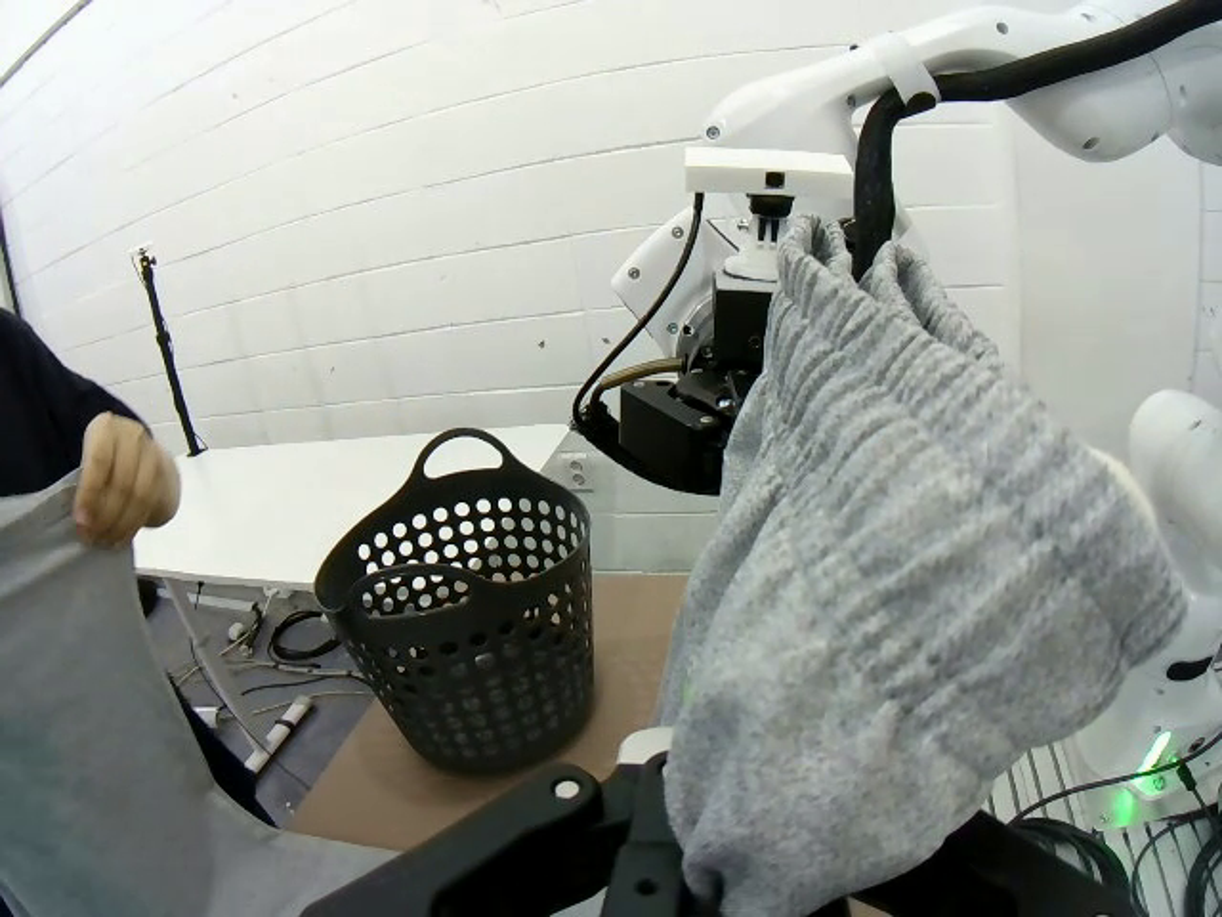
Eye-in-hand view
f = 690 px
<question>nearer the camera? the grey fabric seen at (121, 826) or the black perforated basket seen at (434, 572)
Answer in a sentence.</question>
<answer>In the comparison between the grey fabric seen at (121, 826) and the black perforated basket seen at (434, 572), the closer to the camera is the grey fabric.</answer>
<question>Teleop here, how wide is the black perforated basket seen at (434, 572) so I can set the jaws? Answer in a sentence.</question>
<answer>The width across the black perforated basket seen at (434, 572) works out to 10.9 inches.</answer>
